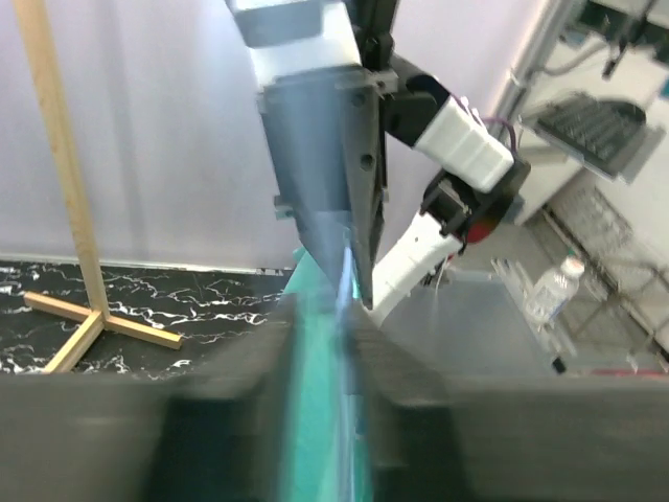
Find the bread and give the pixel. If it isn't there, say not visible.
not visible
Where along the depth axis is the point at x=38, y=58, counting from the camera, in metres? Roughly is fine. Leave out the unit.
0.41
